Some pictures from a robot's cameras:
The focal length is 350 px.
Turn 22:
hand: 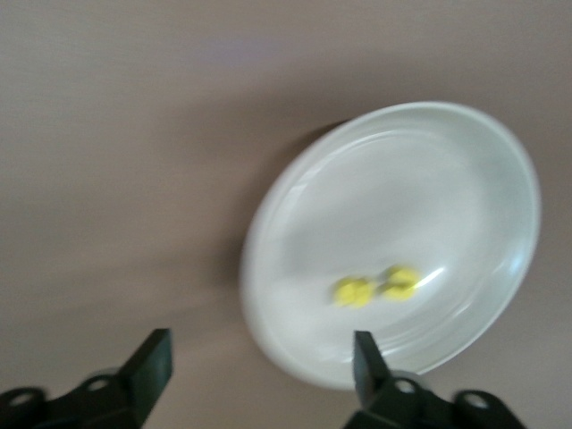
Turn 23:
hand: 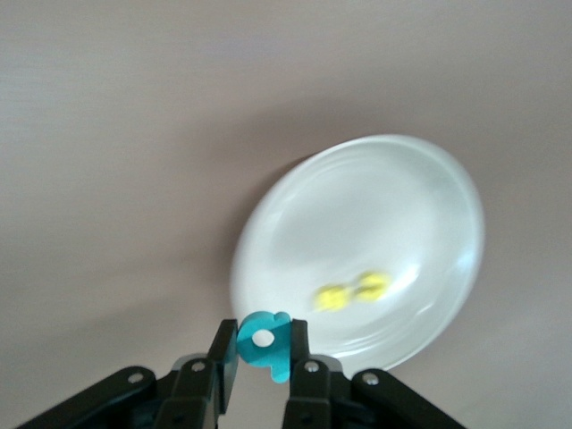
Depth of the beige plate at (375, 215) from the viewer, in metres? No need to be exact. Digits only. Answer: 0.27
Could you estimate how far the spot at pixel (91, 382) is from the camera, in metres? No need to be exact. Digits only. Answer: 0.25
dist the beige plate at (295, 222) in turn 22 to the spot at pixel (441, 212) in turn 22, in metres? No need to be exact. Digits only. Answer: 0.10
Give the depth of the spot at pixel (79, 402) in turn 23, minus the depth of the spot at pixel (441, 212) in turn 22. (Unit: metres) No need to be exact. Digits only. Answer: -0.14
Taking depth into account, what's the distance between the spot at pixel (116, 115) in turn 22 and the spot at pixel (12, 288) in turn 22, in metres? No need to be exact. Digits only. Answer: 0.12
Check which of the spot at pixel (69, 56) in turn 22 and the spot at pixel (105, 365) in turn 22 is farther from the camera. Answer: spot at pixel (105, 365) in turn 22
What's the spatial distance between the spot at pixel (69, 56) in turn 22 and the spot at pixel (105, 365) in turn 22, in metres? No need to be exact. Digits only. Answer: 0.19
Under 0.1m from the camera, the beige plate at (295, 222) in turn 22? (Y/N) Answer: N
